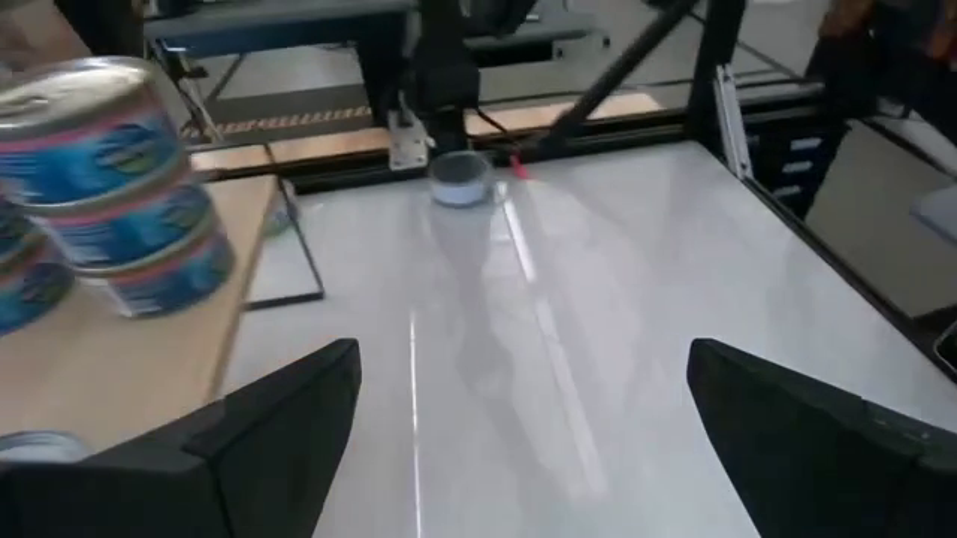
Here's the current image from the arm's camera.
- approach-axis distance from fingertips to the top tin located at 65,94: 5.6 in
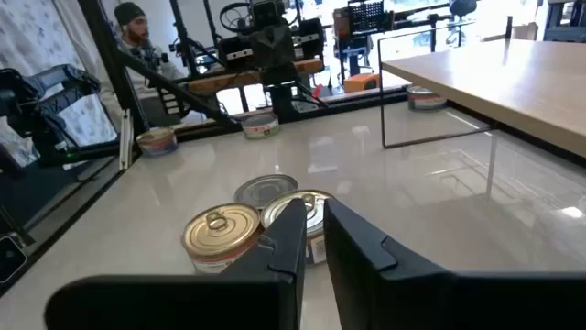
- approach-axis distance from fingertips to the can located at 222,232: 6.6 in
